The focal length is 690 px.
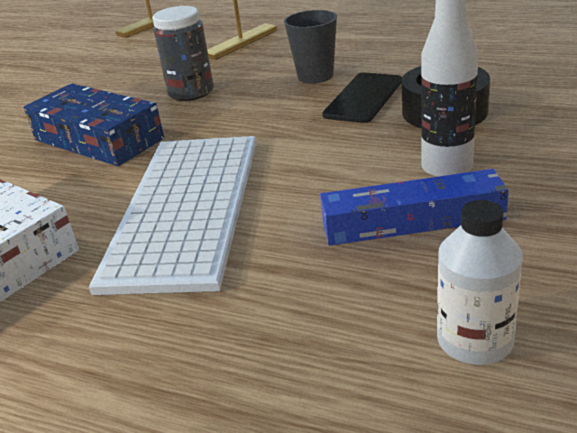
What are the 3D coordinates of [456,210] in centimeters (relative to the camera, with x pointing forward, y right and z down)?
(70.1, 17.1, -0.6)

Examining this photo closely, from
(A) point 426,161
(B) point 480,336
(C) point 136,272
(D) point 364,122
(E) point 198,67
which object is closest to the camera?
(B) point 480,336

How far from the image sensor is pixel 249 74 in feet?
3.685

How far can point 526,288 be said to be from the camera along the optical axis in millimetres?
625

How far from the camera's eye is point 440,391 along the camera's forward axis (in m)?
0.537

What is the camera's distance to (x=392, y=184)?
0.724m

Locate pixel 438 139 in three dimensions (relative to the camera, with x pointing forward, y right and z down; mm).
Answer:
(773, 168, -86)

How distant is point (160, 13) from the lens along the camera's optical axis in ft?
3.342

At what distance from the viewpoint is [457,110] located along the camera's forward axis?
749mm

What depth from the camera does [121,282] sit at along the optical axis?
0.674 m

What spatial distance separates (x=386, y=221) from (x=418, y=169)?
5.68 inches

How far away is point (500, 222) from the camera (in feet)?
1.652

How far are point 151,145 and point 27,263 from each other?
0.956ft

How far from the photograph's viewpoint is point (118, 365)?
1.965 feet

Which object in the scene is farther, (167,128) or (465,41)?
(167,128)

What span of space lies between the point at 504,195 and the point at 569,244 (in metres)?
0.078

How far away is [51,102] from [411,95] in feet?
1.639

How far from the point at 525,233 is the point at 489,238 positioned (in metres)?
0.206

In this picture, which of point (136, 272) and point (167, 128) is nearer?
point (136, 272)

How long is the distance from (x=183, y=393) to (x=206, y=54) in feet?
2.023

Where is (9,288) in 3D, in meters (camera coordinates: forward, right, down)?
(0.695, -0.282, 0.072)

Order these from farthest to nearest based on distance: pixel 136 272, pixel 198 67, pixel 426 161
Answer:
pixel 198 67 > pixel 426 161 > pixel 136 272

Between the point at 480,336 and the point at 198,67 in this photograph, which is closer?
the point at 480,336
